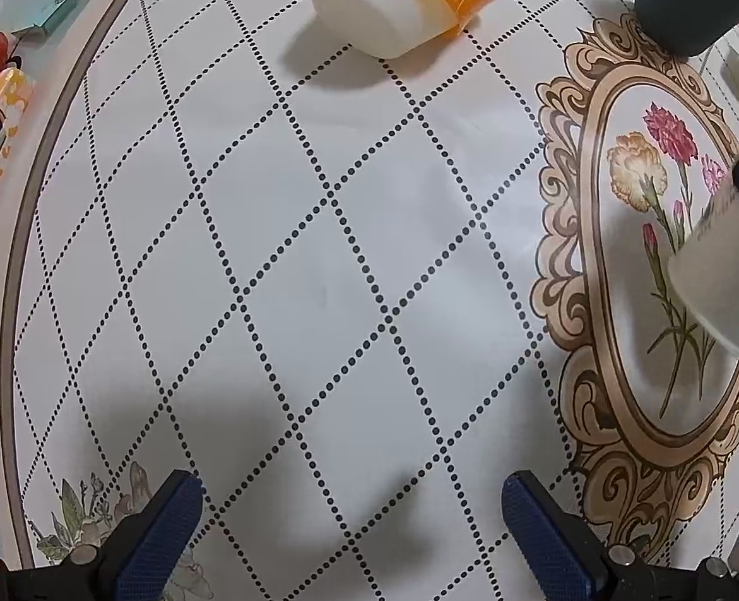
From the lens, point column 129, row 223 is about 17.4 cm away.
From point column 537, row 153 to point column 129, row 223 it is 21.1 cm.
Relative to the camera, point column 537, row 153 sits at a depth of 17.3 cm.
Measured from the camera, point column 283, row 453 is 16.0 cm away.
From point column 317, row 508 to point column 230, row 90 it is 21.8 cm.
